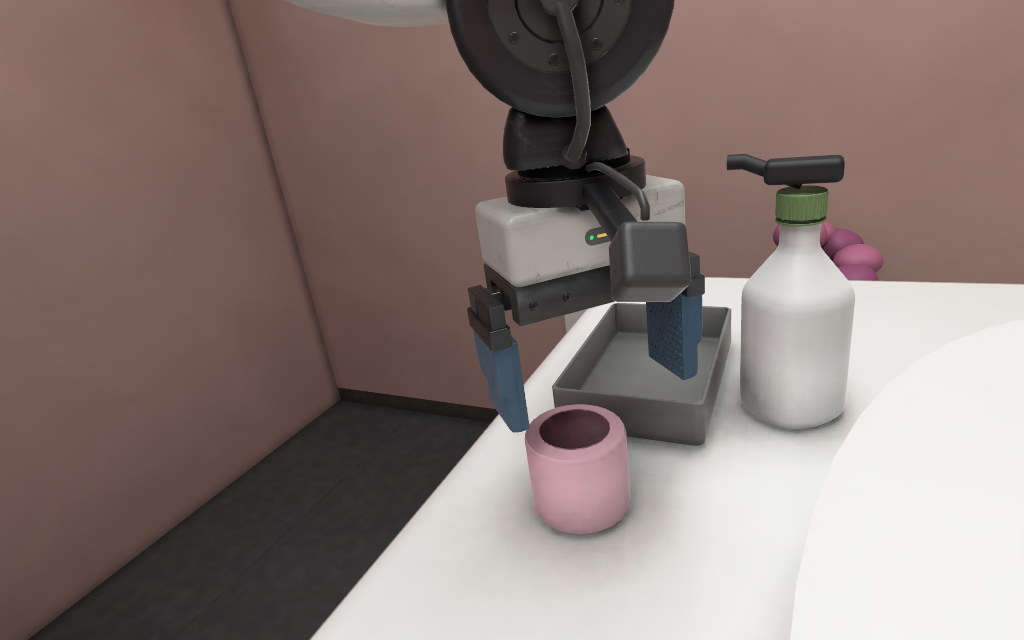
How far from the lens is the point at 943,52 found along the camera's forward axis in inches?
45.21

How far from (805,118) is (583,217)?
1.246m

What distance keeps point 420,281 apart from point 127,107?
3.027 ft

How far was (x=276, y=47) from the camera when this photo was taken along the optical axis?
5.940 feet

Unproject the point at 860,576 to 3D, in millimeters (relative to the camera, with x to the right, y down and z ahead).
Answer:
(106, 78, 180)

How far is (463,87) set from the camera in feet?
5.256

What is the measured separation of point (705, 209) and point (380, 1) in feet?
4.397

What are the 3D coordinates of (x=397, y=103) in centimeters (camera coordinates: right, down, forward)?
(-33.1, -62.6, 170.9)

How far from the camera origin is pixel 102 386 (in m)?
1.558

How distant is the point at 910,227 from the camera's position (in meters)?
1.289

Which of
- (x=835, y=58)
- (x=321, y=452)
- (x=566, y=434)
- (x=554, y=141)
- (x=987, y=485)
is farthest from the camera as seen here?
(x=321, y=452)

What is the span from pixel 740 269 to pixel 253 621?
1452 millimetres

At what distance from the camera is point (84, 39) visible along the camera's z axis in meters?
1.475

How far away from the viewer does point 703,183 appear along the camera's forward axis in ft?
4.712

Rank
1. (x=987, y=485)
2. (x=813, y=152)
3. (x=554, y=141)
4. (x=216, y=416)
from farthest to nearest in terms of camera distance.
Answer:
(x=216, y=416)
(x=813, y=152)
(x=554, y=141)
(x=987, y=485)

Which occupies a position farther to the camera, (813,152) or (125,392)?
(125,392)

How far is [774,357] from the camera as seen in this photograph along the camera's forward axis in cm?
39.5

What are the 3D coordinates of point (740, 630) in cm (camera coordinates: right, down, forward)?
(10.7, 14.5, 27.6)

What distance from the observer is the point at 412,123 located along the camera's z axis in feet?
5.623

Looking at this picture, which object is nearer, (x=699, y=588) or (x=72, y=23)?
(x=699, y=588)

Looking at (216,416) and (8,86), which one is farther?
(216,416)

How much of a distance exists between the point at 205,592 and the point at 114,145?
1181mm

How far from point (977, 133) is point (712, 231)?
541mm
